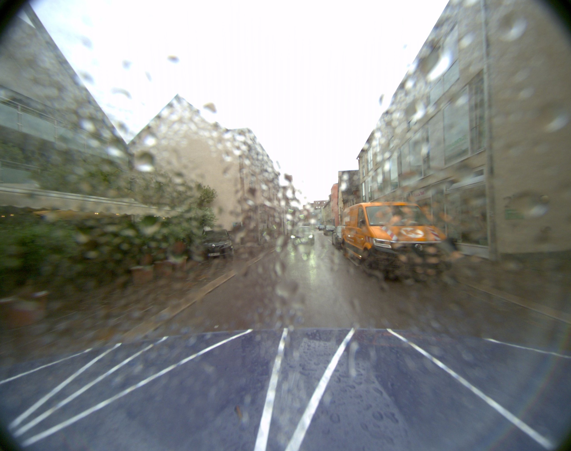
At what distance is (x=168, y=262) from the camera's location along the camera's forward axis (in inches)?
279

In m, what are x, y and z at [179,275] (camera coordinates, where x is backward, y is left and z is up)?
(-6.93, 3.69, -1.63)

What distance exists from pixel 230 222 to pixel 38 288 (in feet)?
29.6

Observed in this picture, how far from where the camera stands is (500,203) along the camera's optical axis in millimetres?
6116

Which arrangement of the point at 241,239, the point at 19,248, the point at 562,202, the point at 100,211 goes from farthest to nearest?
the point at 241,239 > the point at 562,202 > the point at 100,211 > the point at 19,248

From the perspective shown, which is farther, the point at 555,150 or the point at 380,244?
the point at 555,150

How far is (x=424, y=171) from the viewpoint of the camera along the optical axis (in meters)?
10.3

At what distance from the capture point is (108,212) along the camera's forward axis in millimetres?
4893

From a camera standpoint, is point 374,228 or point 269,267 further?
point 269,267

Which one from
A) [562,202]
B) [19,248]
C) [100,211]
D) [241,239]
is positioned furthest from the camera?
[241,239]

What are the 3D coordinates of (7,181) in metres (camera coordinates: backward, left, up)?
(-8.80, 12.25, 2.02)

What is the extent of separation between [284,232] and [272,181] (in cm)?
1199

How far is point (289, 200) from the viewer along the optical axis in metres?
37.8

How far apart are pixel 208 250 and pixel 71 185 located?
264 inches

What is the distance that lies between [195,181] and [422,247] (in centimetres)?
1414

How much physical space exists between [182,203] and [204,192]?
69.3 inches

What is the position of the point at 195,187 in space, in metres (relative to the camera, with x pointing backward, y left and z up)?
(-14.35, 6.52, 2.89)

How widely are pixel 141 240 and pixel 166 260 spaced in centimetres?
305

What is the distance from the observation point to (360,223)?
241 inches

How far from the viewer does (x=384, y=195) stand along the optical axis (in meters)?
16.7

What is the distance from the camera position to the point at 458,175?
7.83 meters

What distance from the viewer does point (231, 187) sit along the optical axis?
13930 millimetres

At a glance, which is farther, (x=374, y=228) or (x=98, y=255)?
(x=98, y=255)
